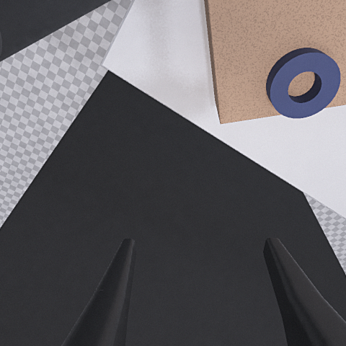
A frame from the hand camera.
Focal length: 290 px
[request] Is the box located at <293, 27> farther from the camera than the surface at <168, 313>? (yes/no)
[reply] no
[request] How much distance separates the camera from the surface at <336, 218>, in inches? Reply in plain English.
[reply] The estimated depth of the surface at <336, 218> from the camera is 61.2 inches.
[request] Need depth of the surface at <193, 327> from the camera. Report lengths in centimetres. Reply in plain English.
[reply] The surface at <193, 327> has a depth from the camera of 42.5 centimetres.
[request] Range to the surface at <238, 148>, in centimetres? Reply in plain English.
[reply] Along the camera's viewing axis, the surface at <238, 148> is 44.3 centimetres out.
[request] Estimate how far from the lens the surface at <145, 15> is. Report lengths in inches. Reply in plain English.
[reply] The estimated depth of the surface at <145, 15> from the camera is 13.4 inches.
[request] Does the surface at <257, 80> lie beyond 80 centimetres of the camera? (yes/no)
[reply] no
